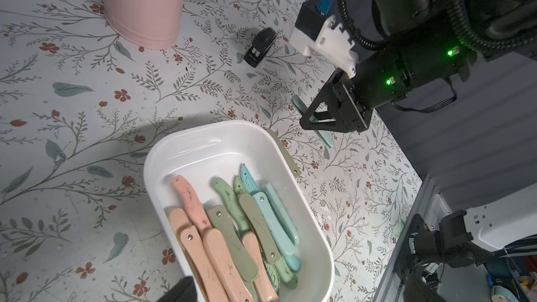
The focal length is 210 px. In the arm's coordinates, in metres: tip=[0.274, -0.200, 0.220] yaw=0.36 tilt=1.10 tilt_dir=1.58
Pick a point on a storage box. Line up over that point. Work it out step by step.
Storage box: at (206, 152)
Spot straight below the gripper: (199, 292)
Offset right in the picture ≈ -0.029 m (measured in the arm's xy plane; from this camera angle, the point appears right of the landing spot)
Offset up in the picture ≈ 0.162 m
Picture right, in the arm's axes = (cos(yaw), sin(yaw)) = (cos(0.36), sin(0.36)) = (0.936, 0.352)
Picture up, in the arm's axes = (-sin(yaw), cos(yaw)) = (-0.352, 0.936)
Move = offset right · picture right + offset up · picture up = -0.029 · (0.936, 0.352) + 0.162 · (-0.352, 0.936) = (-0.084, 0.141) m
New position = tip + move = (0.274, -0.200) + (-0.084, 0.141) = (0.190, -0.059) m
Length of the move = √((-0.084)² + 0.141²) = 0.164 m
Lined up before the move (within 0.02 m)? 0.164 ≥ 0.02, so no
